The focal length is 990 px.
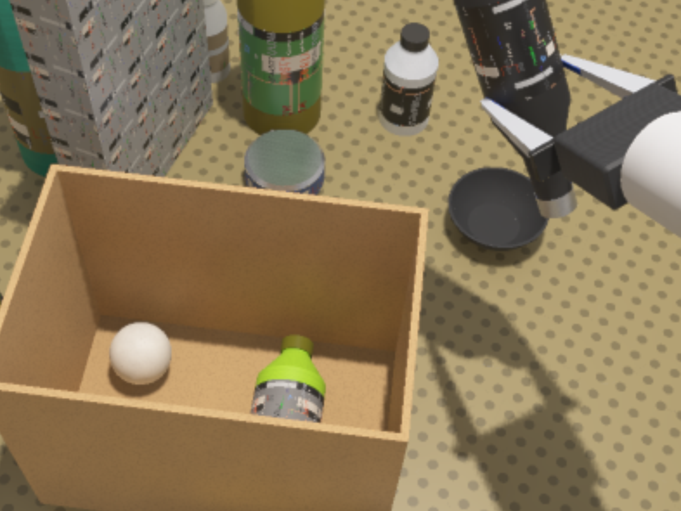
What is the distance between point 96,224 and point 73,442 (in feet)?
0.65

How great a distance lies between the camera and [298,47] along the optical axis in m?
0.99

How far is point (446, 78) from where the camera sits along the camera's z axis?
1.17m

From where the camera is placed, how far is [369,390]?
36.30 inches

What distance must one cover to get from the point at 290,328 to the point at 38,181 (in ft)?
1.09

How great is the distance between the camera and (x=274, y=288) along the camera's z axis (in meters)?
0.88

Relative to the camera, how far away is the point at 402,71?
3.409ft

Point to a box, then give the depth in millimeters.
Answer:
(115, 28), 849 millimeters

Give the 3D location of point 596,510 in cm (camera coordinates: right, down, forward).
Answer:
(22.8, 22.6, 86.7)

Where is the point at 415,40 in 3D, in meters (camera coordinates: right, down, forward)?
(0.076, -0.218, 1.019)

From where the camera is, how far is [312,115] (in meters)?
1.09

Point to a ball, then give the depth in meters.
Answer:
[141, 354], 0.874 meters

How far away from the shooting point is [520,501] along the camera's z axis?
868 millimetres

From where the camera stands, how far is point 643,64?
1193mm
